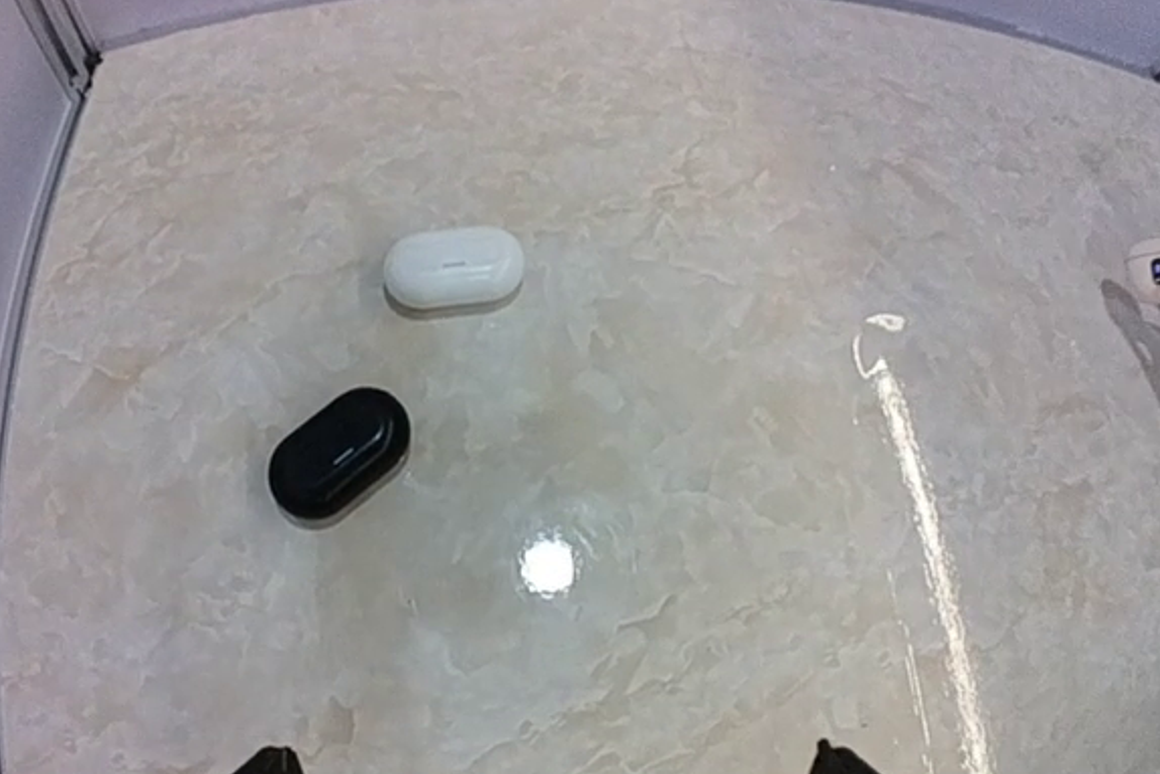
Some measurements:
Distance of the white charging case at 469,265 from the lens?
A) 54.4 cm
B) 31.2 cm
B) 31.2 cm
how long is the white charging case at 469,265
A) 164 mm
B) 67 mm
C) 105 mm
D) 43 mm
B) 67 mm
